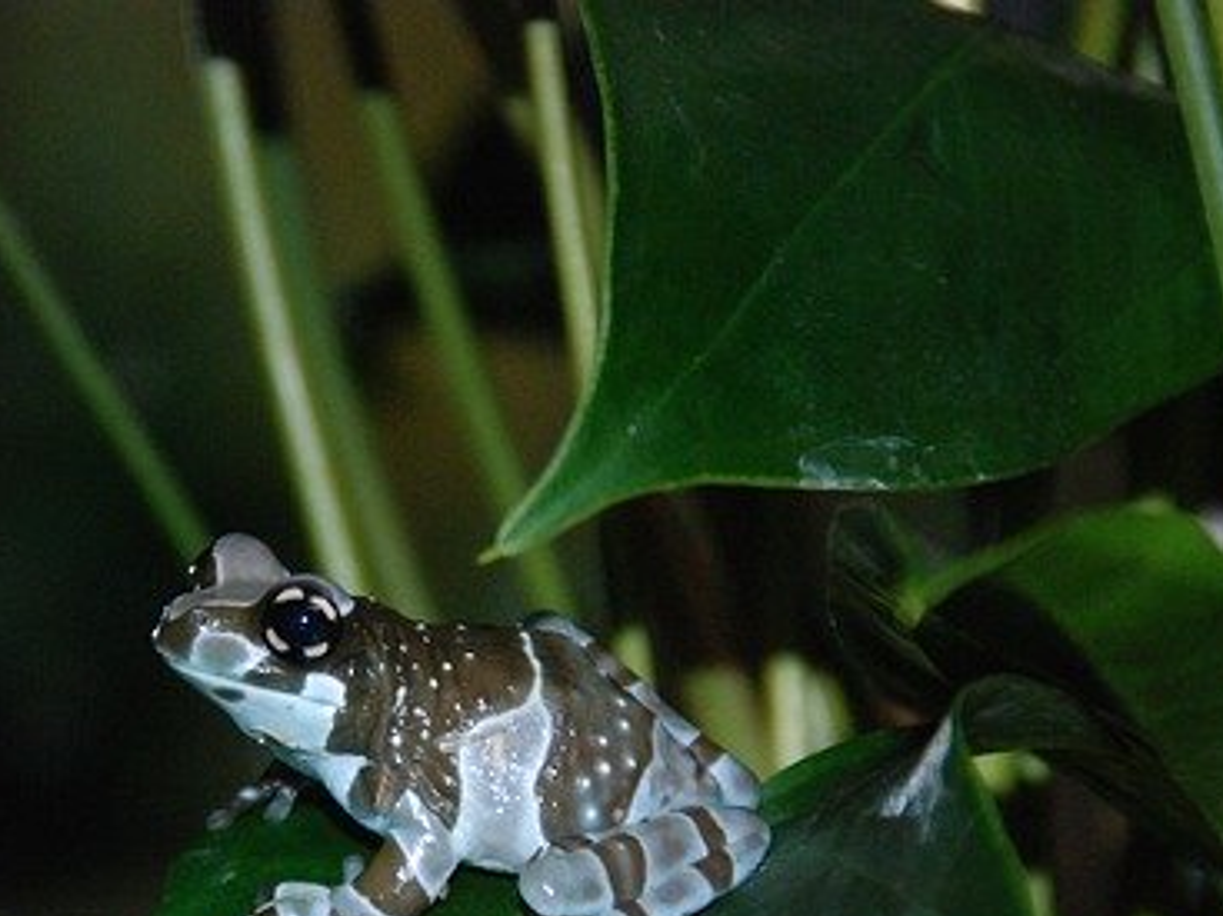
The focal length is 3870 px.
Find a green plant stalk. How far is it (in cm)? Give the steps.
Location: (274, 324)
Opposite edges: (208, 58), (348, 584)
Apparent size = √((348 − 208)² + (584 − 58)²) = 544 px
Actual size ≈ 6.1 cm
Distance = focal length × actual size ÷ apparent size = 3870 × 6.1 ÷ 544 = 43.4 cm
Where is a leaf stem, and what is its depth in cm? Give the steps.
Location: (454, 331)
Opposite edges: (368, 91), (561, 611)
Apparent size = √((561 − 368)² + (611 − 91)²) = 555 px
Actual size ≈ 6.2 cm
Distance = focal length × actual size ÷ apparent size = 3870 × 6.2 ÷ 555 = 43.2 cm
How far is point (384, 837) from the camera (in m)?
0.388
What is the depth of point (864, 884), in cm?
33.2
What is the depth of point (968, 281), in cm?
33.7
